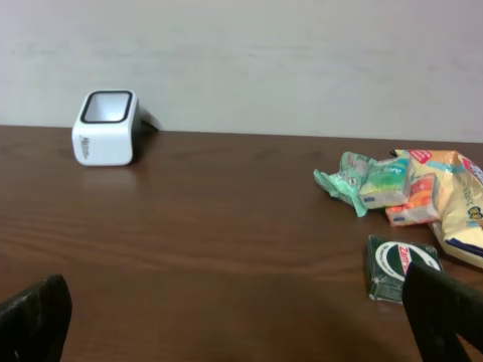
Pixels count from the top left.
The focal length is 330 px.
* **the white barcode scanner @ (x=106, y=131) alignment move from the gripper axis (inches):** 7.2 to the left, 2.5 down
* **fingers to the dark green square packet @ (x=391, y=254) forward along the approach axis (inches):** 7.3
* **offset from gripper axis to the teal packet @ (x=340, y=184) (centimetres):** 14.0 to the right, 10.9 down
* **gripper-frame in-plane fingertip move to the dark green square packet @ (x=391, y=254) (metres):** 0.156 to the right, 0.127 down
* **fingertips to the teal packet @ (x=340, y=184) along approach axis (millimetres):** 308
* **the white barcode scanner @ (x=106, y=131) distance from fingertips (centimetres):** 43.6
